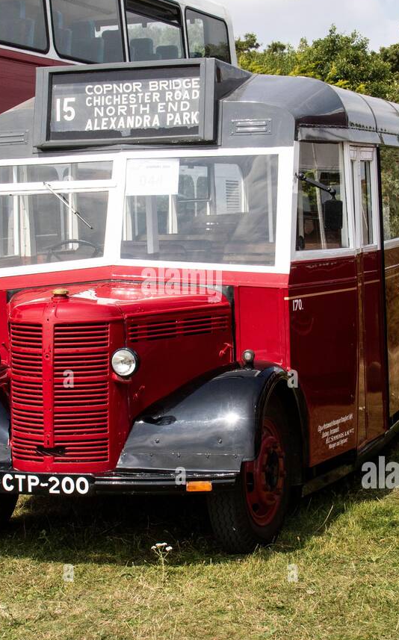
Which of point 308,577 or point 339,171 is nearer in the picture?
point 308,577

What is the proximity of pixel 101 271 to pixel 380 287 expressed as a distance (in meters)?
2.40

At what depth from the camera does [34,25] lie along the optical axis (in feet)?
36.5

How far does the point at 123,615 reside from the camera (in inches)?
223

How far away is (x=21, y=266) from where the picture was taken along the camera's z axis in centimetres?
744

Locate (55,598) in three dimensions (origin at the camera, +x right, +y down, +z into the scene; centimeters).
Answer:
(-73, 142, 595)

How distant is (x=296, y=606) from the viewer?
18.8 feet

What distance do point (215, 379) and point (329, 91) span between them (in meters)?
2.21

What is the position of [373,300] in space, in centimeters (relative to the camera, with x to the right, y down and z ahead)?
(125, -14, 842)

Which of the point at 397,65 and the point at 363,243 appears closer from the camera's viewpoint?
the point at 363,243

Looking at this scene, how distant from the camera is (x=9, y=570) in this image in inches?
255

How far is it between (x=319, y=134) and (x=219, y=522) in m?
2.49

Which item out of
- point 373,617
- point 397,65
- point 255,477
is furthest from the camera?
point 397,65

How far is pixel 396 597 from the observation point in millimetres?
5808

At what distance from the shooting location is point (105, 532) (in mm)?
7140

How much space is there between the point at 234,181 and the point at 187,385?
4.15 feet

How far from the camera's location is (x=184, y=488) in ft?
20.2

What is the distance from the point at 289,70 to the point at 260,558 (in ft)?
104

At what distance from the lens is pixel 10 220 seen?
7504 millimetres

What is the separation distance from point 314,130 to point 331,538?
8.06ft

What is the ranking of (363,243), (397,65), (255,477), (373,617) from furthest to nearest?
(397,65) > (363,243) > (255,477) > (373,617)

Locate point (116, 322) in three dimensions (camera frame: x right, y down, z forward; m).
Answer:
(-0.44, 0.01, 6.27)

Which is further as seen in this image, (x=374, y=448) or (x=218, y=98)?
(x=374, y=448)
